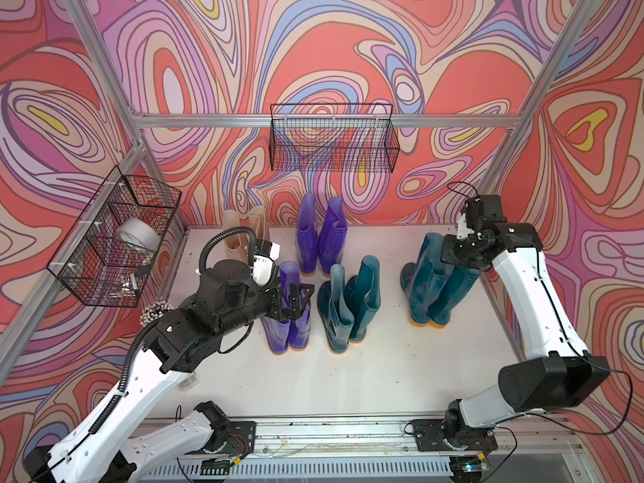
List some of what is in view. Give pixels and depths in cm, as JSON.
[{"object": "back thin purple rain boot", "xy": [306, 230], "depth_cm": 85.4}, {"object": "aluminium front rail", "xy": [283, 447], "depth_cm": 74.2}, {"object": "white tape roll", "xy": [138, 232], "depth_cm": 75.2}]
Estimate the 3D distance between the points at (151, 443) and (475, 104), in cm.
117.8
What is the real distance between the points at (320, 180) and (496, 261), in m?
0.722
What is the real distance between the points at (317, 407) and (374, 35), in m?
1.004
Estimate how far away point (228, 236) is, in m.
0.409
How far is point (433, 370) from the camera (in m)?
0.868
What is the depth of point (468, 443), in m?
0.690
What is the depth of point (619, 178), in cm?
63.1
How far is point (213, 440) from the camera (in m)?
0.652
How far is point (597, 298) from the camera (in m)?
0.682
